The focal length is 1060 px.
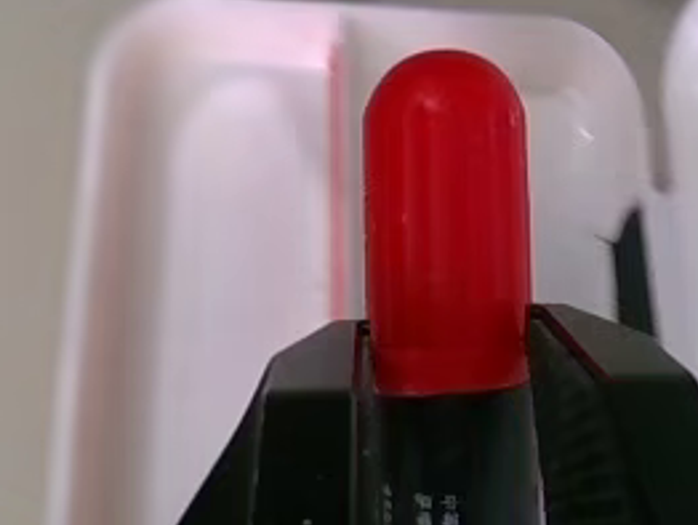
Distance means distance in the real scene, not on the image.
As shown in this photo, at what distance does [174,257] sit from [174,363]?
18 mm

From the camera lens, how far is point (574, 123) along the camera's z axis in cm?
18.5

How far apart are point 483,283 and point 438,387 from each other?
0.01 m

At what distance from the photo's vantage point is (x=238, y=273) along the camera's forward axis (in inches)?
6.84

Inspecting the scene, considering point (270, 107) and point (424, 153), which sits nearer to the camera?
point (424, 153)

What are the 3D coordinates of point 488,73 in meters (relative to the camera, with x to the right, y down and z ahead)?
(0.014, -0.019, 0.108)

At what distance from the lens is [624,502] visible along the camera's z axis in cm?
6.9

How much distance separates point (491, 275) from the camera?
103mm

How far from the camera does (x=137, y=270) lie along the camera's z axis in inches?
6.79

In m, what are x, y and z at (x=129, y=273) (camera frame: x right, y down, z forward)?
(-0.036, 0.002, 0.172)

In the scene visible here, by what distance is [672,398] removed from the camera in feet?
0.25

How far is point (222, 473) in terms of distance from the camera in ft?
0.24

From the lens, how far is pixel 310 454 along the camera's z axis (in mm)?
72

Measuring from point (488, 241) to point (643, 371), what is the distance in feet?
0.09

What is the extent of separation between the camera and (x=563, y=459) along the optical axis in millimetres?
85

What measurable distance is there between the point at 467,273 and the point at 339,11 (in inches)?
3.75

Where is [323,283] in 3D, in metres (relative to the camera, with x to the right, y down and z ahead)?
(-0.004, 0.004, 0.174)

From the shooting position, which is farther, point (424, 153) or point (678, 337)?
point (678, 337)

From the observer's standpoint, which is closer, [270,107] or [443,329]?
[443,329]

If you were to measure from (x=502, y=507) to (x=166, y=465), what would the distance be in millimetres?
76

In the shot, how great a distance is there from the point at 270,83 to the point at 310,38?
0.035 feet
